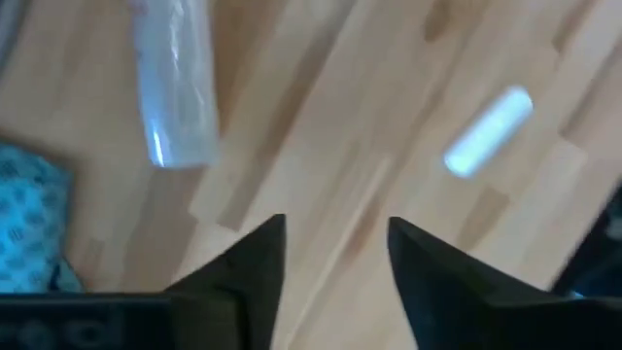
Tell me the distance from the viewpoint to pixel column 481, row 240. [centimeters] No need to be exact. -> I'd say 31 centimeters.
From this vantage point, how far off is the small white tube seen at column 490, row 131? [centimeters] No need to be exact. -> Close to 26 centimeters.
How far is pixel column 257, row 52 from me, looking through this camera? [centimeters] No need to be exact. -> That's 23 centimeters.
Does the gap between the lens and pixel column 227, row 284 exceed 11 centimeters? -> nope
